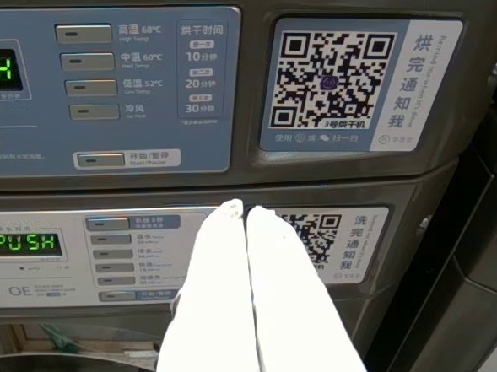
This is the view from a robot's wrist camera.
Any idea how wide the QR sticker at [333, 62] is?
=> ~6.0 centimeters
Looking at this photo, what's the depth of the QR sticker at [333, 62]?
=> ~30.2 centimeters
